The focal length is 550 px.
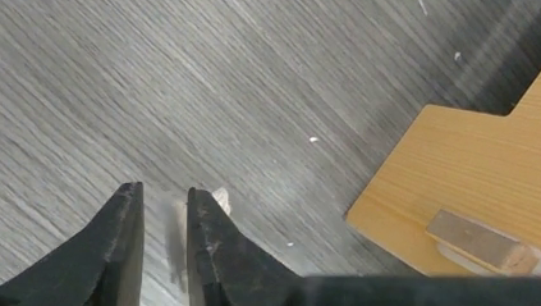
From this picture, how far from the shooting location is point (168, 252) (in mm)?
224

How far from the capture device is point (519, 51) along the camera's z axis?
26.1 centimetres

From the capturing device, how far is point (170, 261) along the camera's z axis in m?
0.225

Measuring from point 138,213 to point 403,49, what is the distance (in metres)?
0.158

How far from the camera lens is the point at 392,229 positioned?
0.219 meters

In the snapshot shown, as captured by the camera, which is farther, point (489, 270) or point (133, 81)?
point (133, 81)

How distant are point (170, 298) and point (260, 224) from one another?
4.8 cm

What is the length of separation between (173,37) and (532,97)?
0.128m

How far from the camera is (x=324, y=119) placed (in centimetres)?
23.6

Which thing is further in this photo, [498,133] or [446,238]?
[498,133]

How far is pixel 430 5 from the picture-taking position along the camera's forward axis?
0.243 m

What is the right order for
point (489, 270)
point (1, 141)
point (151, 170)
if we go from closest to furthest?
point (489, 270)
point (1, 141)
point (151, 170)

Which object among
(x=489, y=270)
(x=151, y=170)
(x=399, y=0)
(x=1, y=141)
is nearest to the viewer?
(x=489, y=270)

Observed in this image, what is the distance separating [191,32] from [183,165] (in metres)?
0.053

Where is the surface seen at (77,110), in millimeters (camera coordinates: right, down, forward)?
(-74, -16, 201)

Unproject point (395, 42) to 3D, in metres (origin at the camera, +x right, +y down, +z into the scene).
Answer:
(0.050, -0.046, 0.241)

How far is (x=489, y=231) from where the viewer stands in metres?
0.172

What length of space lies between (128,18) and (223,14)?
0.037 m

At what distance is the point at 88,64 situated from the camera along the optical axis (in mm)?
200

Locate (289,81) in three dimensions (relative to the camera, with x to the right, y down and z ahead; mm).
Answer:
(7, -29, 228)

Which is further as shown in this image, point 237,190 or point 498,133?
point 237,190

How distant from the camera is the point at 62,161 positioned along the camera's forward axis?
203mm

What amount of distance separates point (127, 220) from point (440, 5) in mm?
182
